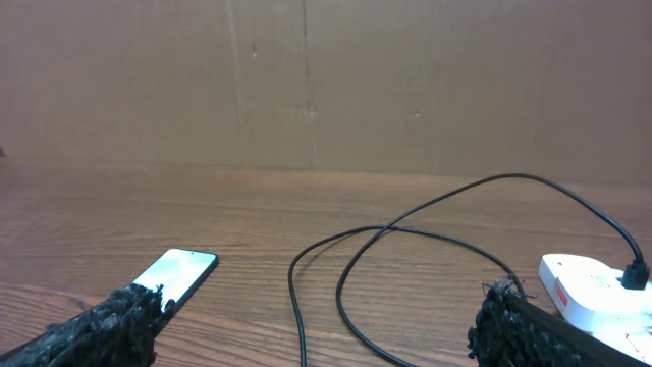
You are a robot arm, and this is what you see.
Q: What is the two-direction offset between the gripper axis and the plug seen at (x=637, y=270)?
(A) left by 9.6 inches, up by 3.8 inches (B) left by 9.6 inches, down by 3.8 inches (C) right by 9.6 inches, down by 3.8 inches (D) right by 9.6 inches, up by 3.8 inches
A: C
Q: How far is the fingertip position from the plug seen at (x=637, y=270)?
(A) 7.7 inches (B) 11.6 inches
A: B
